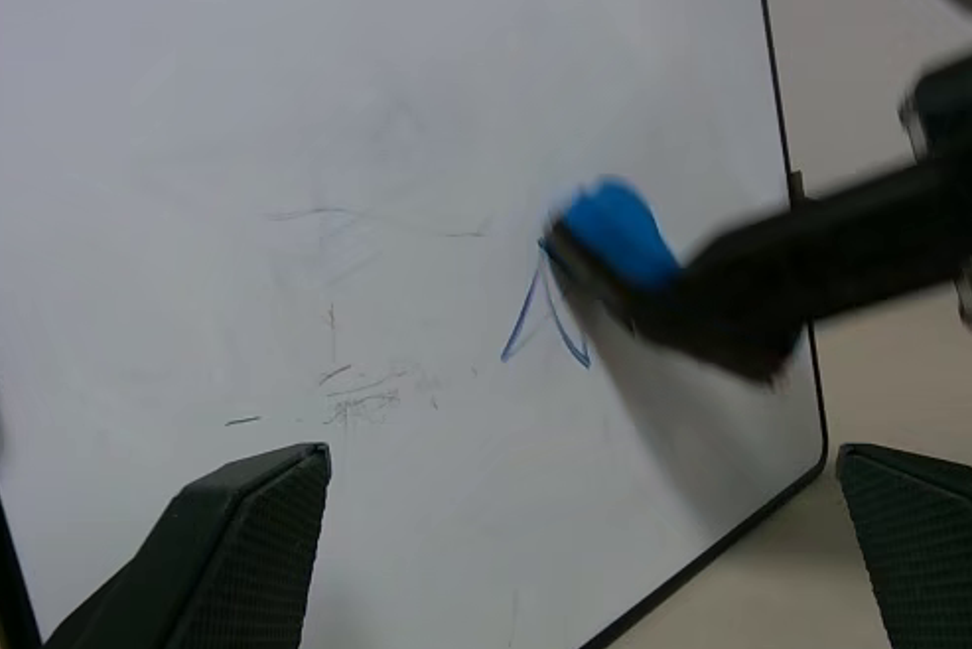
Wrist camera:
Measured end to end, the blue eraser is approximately 0.032m.
